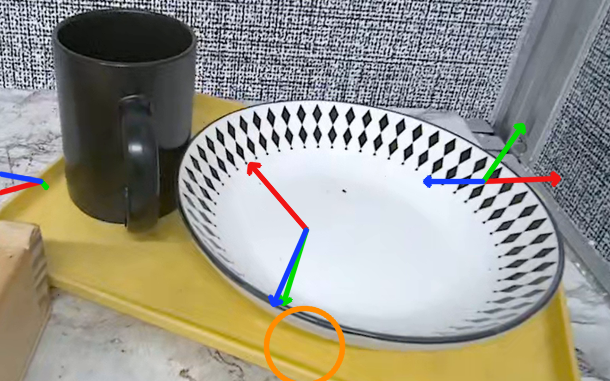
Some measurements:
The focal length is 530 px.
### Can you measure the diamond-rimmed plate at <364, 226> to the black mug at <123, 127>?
15.3 cm.

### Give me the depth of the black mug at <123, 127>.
23.7 cm.

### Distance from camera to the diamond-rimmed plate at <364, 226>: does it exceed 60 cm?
No.

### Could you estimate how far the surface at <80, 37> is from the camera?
29.0 cm.

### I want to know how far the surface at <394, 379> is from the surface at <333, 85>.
26.3 cm.

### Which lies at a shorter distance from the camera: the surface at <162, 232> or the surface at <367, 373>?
The surface at <367, 373>.

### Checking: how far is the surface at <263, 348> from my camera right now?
23.6 cm.

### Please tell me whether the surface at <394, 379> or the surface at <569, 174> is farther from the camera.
The surface at <569, 174>.

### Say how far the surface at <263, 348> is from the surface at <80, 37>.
19.2 cm.

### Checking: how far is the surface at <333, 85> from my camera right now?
45.5 cm.

